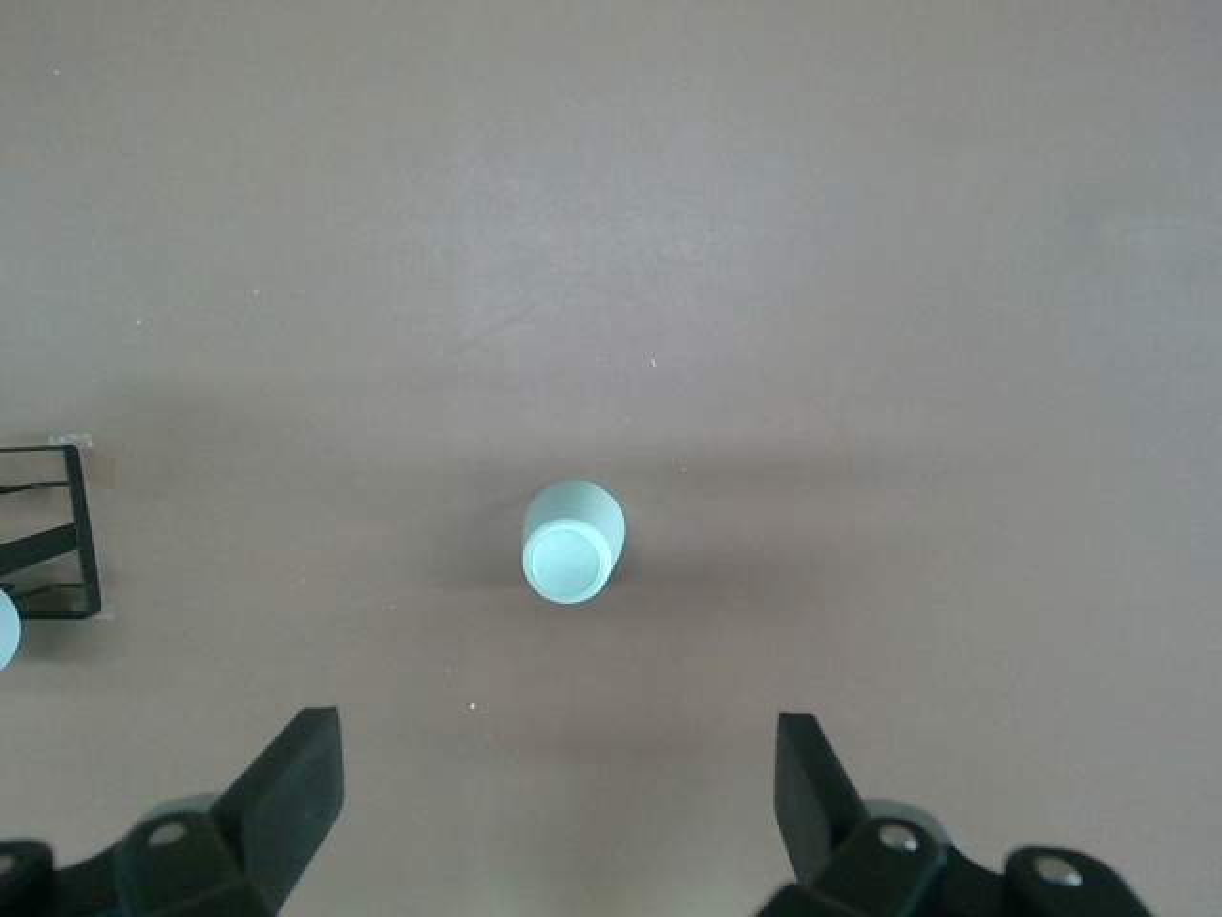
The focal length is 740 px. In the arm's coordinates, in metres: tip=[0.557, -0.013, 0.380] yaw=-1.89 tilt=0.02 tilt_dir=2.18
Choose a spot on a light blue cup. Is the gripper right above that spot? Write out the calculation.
Light blue cup: pixel (575, 526)
Where the gripper would land: (603, 472)
Error right in the image ≈ -0.016 m
Error up in the image ≈ -0.020 m
Image right, in the arm's axes = (cos(yaw), sin(yaw)) = (cos(-1.89), sin(-1.89)) = (-0.314, -0.949)
Image up, in the arm's axes = (-sin(yaw), cos(yaw)) = (0.949, -0.314)
Move = error right × image right + error up × image up = -0.016 × (-0.314, -0.949) + (-0.020) × (0.949, -0.314) = (-0.014, 0.021) m
New position = tip + move = (0.557, -0.013) + (-0.014, 0.021) = (0.543, 0.008) m
Distance to move = √((-0.014)² + 0.021²) = 0.025 m
Lined up (within 0.02 m)? 0.025 ≥ 0.02, so no
